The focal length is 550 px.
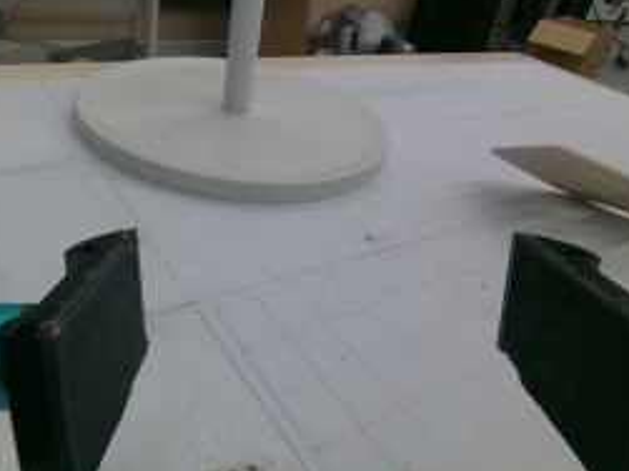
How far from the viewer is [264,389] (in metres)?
0.191

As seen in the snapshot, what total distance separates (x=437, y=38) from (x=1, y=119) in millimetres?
3165

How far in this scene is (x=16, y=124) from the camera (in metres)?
0.317

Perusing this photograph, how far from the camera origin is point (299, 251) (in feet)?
0.871

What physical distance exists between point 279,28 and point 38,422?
7.816ft

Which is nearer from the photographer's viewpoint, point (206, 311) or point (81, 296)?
point (81, 296)

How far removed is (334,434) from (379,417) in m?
0.019

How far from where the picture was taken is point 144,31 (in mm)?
1946

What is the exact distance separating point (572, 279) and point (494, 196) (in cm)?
28.0

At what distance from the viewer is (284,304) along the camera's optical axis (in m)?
0.231

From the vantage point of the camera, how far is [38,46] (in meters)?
2.197

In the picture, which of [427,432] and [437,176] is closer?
[427,432]

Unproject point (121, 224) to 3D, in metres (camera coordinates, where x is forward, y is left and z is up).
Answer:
(0.254, 0.093, 0.005)

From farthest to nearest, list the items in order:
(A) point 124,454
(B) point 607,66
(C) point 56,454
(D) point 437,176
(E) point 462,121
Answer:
1. (B) point 607,66
2. (E) point 462,121
3. (D) point 437,176
4. (A) point 124,454
5. (C) point 56,454

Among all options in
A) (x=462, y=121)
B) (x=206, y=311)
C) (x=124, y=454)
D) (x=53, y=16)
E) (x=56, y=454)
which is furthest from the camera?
(x=53, y=16)

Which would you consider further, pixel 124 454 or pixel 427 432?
pixel 427 432

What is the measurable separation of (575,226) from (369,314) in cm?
17.7

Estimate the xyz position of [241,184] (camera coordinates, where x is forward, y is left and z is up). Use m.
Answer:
(0.288, 0.039, 0.027)

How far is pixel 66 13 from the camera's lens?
85.79 inches

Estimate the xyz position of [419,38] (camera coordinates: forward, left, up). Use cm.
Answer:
(320.1, -59.8, 113.4)

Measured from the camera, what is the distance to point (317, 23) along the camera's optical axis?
9.090 feet

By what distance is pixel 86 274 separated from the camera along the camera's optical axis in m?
0.081

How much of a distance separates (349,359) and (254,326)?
0.039 m
